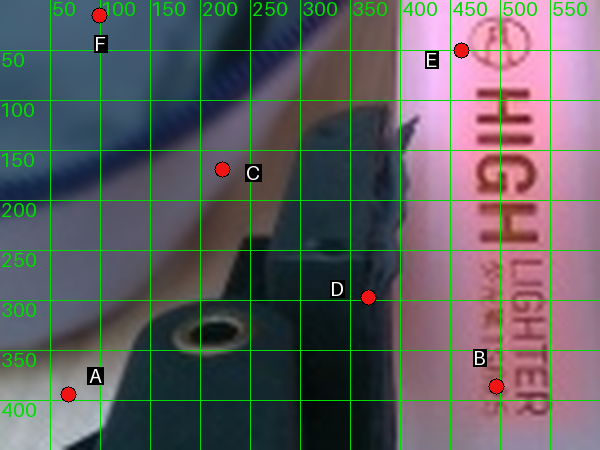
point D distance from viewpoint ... 80 millimeters
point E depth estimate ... 106 millimeters
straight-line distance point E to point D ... 39 millimeters
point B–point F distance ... 117 millimeters
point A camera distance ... 159 millimeters
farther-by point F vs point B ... 88 millimeters
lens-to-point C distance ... 150 millimeters
